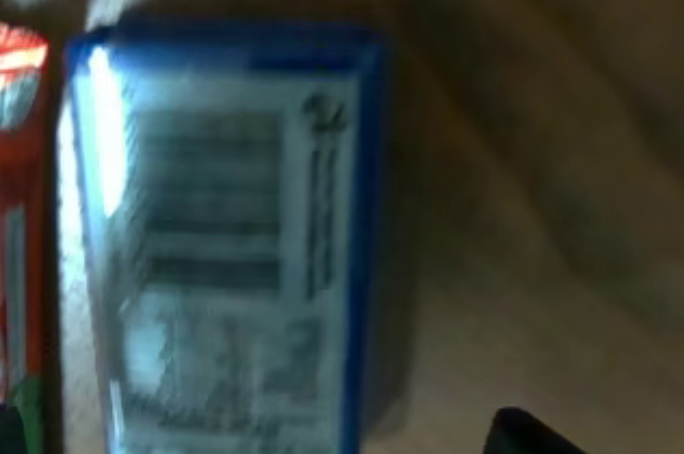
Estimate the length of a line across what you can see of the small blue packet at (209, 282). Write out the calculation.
True size ≈ 3.8 cm
Opposite edges: (89, 280), (368, 286)
Size in pixels = √((368 − 89)² + (286 − 280)²) = 279 px
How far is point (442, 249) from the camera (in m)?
0.112
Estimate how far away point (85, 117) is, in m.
0.088
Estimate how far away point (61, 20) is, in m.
0.105
